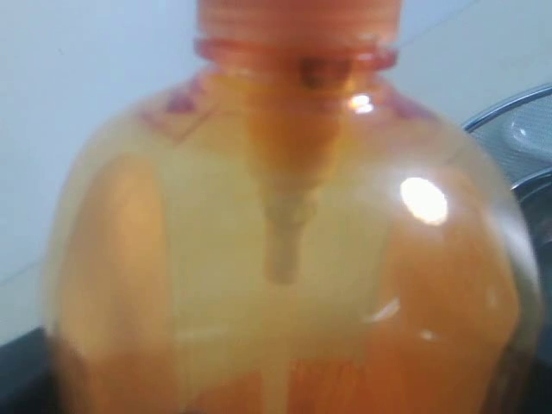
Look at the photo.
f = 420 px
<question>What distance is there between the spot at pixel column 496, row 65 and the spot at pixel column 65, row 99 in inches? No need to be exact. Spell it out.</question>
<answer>seventeen inches</answer>
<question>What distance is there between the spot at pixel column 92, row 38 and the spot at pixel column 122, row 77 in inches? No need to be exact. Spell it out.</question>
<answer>two inches</answer>
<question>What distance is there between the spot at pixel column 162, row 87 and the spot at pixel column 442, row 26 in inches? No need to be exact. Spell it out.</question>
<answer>fourteen inches</answer>
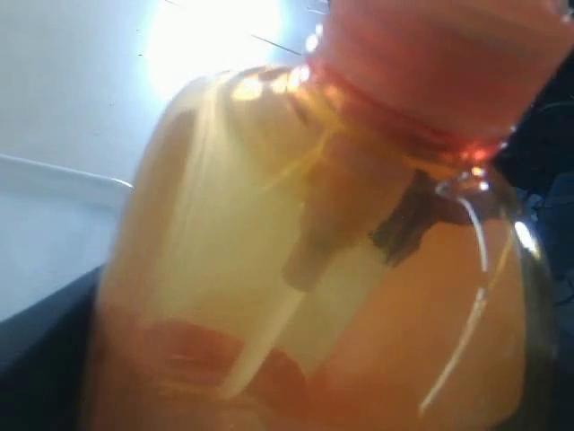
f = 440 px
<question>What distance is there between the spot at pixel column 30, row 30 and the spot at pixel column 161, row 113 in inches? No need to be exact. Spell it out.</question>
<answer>six inches</answer>
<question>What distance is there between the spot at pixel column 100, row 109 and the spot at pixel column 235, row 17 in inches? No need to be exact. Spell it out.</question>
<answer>fourteen inches</answer>
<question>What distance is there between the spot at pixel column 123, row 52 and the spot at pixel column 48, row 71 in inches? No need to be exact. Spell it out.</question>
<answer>four inches</answer>
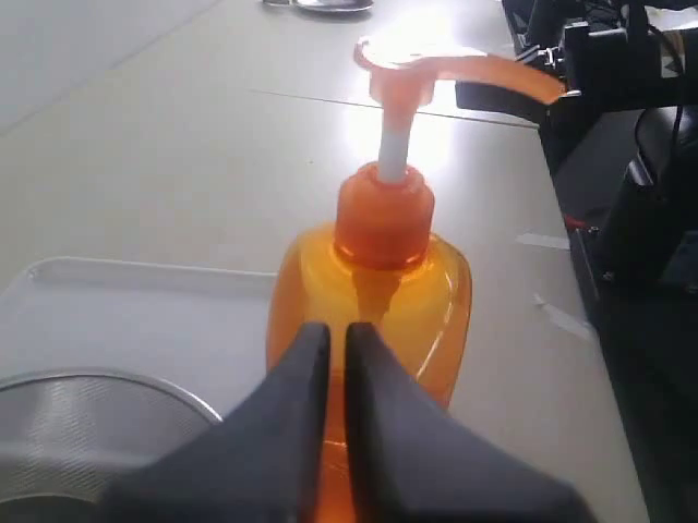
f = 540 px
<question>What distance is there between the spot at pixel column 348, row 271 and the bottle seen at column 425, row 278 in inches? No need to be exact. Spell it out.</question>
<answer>one inch</answer>
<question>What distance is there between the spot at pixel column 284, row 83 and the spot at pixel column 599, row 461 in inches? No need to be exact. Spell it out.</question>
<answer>twenty-six inches</answer>
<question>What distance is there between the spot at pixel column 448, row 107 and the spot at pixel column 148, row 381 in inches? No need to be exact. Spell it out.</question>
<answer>twenty-five inches</answer>
